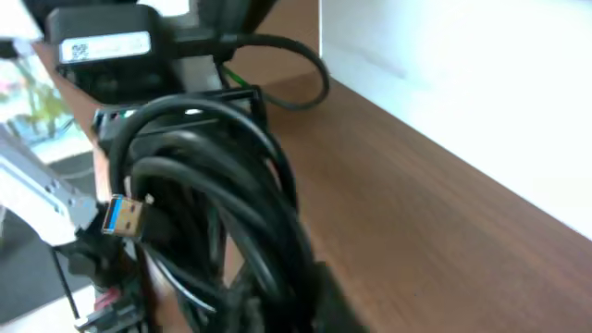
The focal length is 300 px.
Prompt: What's the as-the-crow-flies distance from the spot at pixel (136, 247) to the spot at pixel (16, 176)? In inches, please.
Response: 10.5 inches

Prompt: Could you estimate how far the spot at pixel (16, 176) is from the camera? In inches, please.
Response: 13.7 inches

Prompt: Looking at this photo, what's the depth of the spot at pixel (136, 247)? In inches, please.
Response: 22.6 inches

Prompt: From this vantage point, how far off is the spot at pixel (488, 302)? In inches, please.
Response: 18.6 inches

Prompt: Need depth of the spot at pixel (310, 273) from the camera. In inches, please.
Response: 3.3 inches

Prompt: What's the distance from my viewpoint to the spot at pixel (477, 18)? In inches, please.
Response: 23.2 inches

